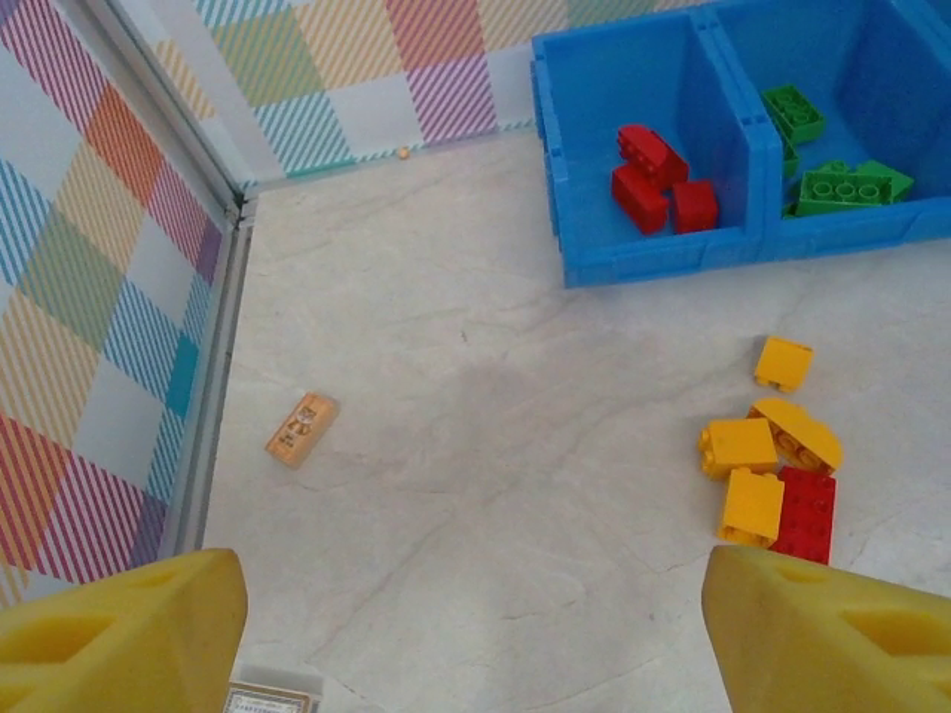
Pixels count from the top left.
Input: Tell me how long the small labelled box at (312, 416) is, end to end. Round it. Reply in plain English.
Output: Roughly 6cm at its longest.
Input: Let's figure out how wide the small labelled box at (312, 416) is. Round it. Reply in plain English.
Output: About 3cm, judging by the image.
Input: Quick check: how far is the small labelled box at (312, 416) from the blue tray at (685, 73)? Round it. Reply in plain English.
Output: The distance is about 46cm.
